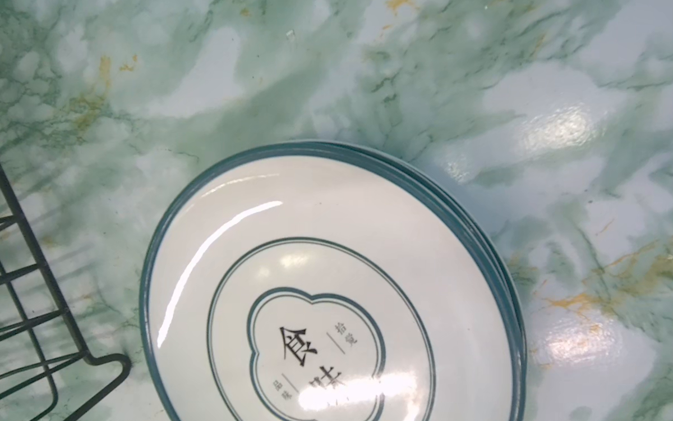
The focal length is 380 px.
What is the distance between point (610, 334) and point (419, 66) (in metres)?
0.136

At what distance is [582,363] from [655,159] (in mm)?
86

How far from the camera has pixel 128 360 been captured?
0.258 meters

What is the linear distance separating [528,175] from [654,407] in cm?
11.2

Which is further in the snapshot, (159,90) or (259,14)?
(159,90)

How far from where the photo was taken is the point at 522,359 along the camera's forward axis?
0.134 m

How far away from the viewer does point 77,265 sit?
10.23 inches

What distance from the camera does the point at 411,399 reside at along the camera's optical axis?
6.16 inches

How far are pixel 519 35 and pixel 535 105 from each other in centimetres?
2.6

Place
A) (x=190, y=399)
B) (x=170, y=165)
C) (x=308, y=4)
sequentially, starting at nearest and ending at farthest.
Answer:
(x=308, y=4), (x=190, y=399), (x=170, y=165)

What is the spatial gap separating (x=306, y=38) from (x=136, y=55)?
0.096 metres

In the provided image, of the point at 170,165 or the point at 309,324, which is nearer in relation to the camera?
the point at 309,324

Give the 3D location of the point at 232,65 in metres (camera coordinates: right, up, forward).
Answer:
(-0.048, 0.064, 0.194)

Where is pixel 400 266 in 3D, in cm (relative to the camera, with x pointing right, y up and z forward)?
(2.6, -2.1, 14.6)

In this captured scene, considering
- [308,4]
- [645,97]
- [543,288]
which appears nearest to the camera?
[645,97]

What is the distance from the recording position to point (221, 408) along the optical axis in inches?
7.59

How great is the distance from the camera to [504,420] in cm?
13.6

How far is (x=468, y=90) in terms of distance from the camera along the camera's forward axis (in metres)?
0.155

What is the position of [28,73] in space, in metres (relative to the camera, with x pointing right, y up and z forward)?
(-0.173, 0.071, 0.244)

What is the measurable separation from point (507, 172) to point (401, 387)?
0.323 feet

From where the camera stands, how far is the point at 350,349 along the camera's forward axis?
16.6 cm

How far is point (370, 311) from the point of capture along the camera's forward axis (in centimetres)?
15.8
